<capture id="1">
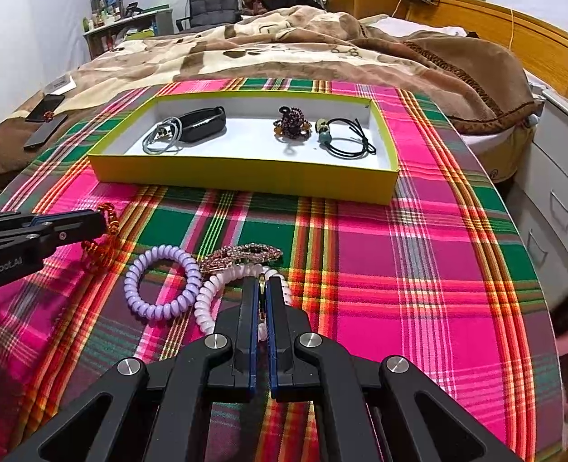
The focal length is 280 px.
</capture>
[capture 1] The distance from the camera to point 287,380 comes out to 6.9 cm.
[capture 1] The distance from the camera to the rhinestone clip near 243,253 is 16.8 cm.
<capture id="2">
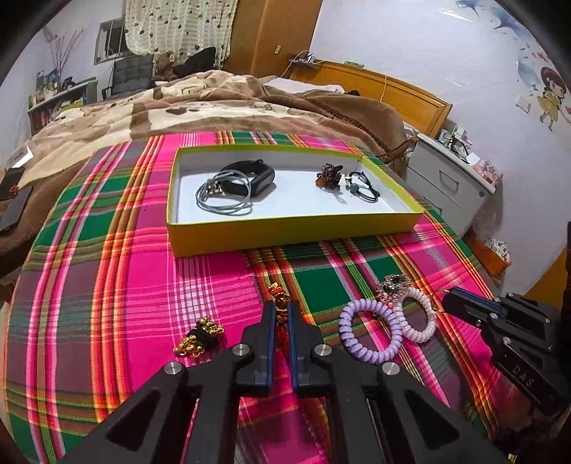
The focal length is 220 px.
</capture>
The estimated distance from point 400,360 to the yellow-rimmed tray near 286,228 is 13.9 cm.
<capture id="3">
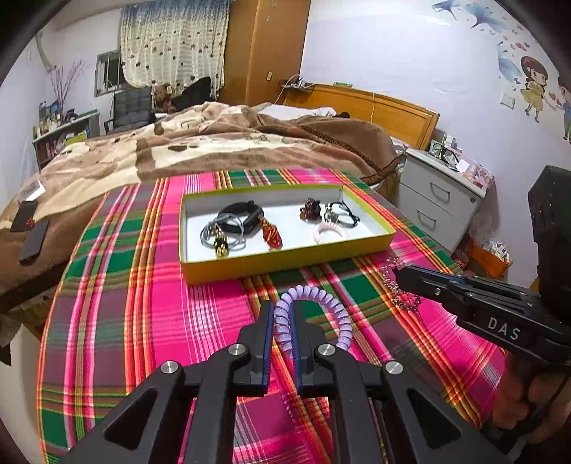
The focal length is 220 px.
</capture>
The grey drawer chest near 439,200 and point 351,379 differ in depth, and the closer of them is point 351,379.
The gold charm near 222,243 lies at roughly 25.1 cm from the camera.
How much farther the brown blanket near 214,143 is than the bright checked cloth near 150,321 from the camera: 62.4 cm.
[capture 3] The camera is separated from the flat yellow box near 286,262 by 24.0 cm.
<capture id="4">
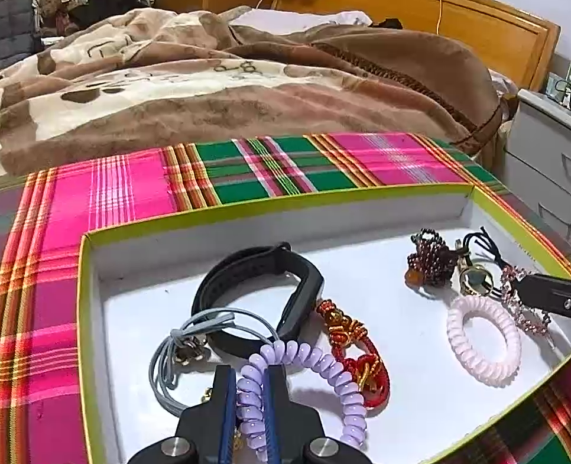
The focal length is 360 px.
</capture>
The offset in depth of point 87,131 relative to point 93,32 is -54.0 cm.
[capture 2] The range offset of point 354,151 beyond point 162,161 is 18.0 cm.
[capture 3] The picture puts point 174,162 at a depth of 62.4 cm.
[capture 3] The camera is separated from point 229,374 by 6.6 cm.
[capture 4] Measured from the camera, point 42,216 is 22.5 cm away.
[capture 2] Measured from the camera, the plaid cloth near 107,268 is 13.4 cm away.
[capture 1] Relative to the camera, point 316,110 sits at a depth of 30.6 cm.
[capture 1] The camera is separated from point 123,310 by 14.9 cm.
